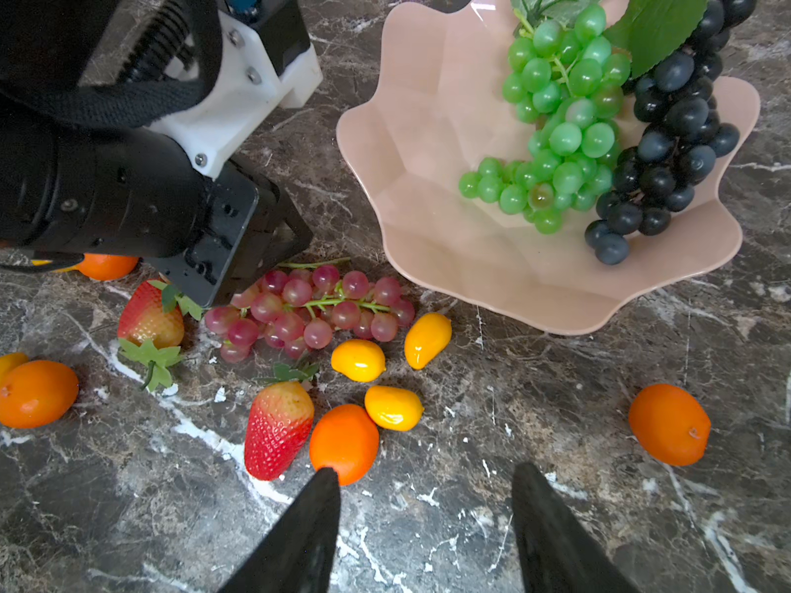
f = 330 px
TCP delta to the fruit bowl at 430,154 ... 1 centimeter to the right; 6 centimeters up; 21 centimeters forward
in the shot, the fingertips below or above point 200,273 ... below
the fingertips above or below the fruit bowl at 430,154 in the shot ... below
